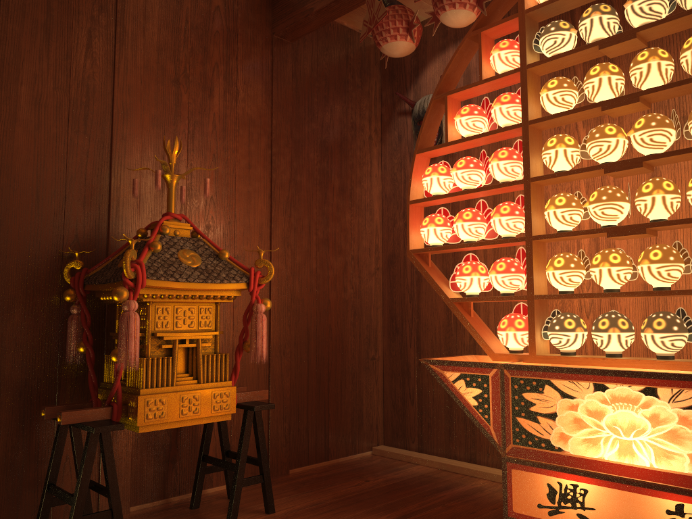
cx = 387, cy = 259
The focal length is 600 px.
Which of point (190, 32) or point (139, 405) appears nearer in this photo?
point (139, 405)

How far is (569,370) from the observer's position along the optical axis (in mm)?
1952

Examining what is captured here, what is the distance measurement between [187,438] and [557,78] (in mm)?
2164

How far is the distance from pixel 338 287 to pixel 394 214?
0.58m

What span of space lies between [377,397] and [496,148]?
5.20ft

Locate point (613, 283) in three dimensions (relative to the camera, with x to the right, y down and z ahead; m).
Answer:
(0.76, 0.08, 2.01)

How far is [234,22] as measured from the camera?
9.87ft

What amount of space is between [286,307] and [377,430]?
3.22ft

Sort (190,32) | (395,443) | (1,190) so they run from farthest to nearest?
(395,443) > (190,32) > (1,190)

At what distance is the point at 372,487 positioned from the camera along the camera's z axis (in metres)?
2.78

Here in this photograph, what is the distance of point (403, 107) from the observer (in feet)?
11.8

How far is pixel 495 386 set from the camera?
2.14 metres

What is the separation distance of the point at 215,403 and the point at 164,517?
0.57 m

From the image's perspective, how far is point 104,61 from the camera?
99.6 inches

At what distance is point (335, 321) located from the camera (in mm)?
3342

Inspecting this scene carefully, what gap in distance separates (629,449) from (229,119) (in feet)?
7.47

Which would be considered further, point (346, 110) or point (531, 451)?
point (346, 110)

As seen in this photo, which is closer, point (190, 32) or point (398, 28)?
point (398, 28)

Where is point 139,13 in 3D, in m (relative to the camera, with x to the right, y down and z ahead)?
(-1.10, -1.09, 2.65)

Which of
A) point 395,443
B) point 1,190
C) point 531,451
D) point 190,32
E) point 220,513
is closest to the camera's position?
point 531,451

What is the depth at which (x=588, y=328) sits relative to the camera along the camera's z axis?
2.70 m

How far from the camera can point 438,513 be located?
241 cm

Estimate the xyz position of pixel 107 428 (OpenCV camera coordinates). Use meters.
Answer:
(-0.90, 0.54, 1.92)
